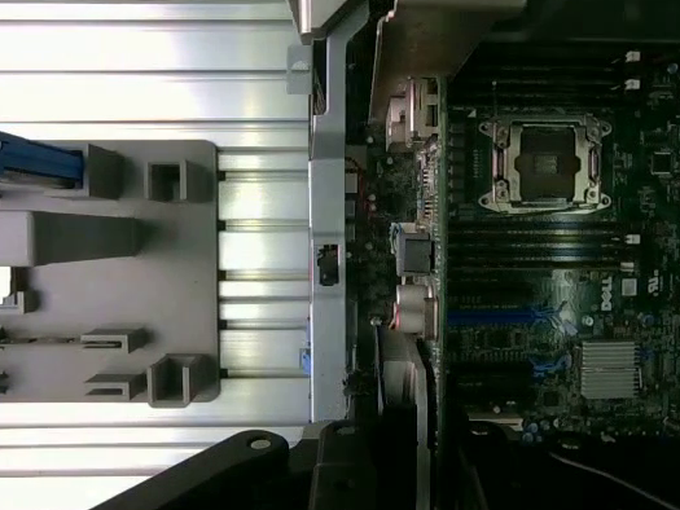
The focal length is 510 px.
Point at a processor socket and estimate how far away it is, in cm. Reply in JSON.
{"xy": [547, 155], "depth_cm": 38.8}
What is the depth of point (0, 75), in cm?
40.2
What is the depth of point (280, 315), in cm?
41.0
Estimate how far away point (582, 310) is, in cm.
39.6
